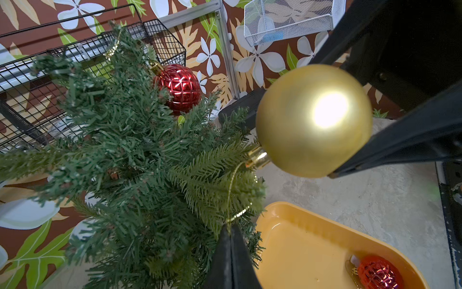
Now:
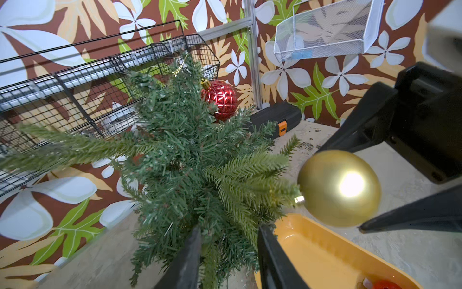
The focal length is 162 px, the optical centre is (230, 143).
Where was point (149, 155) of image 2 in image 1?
[66, 167]
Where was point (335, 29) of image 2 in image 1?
[304, 7]
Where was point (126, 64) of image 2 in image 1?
[73, 59]
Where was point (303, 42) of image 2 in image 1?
[274, 23]
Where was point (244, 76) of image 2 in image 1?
[217, 66]
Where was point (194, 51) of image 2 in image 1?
[158, 40]
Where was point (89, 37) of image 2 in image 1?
[17, 28]
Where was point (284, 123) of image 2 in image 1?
hidden
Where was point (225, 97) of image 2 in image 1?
[183, 83]
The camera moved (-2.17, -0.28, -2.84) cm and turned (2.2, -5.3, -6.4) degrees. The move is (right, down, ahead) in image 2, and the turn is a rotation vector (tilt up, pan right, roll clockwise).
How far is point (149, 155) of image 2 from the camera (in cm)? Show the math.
In image 1: (66, 167)
Lens distortion: small
Corrected for the turn = (66, 167) rotated by (-2.2, 5.3, 6.4) degrees = (91, 155)
Disparity in x = 91 - 149 = -58 px
Pixels from centre = 91 - 230 = -139 px
Depth = (focal length · move right - pixels from centre · move ahead) / disparity = (162 · (-2.17) - (-139) · (-2.84)) / (-58) = (-351.54 - 394.76) / (-58) = -746.3 / (-58) = 12.9 cm
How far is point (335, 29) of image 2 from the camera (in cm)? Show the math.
In image 1: (304, 7)
Lens distortion: small, but non-square pixels can throw off triangulation
Depth ≈ 54.2 cm
